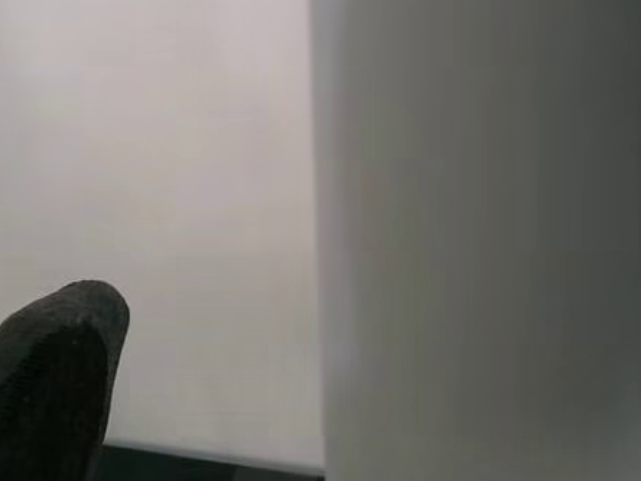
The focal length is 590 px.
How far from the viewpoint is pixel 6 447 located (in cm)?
6.3

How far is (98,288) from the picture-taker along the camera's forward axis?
111 millimetres

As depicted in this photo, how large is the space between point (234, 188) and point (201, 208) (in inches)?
1.01

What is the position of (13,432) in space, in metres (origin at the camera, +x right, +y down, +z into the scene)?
(-0.035, 0.022, 0.065)

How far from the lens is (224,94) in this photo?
296mm

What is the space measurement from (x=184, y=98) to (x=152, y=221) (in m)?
0.082

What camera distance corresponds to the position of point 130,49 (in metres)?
0.292

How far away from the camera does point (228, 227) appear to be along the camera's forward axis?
0.336 m

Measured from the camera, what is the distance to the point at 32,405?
6.9cm

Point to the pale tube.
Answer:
(514, 228)

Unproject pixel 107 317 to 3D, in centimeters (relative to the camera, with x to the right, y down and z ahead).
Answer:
(-3.6, 1.3, 9.8)

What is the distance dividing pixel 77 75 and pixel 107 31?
0.033 m

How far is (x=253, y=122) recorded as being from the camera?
30.1 cm

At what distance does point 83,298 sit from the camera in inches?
3.77

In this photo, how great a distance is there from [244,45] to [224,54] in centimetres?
1.2
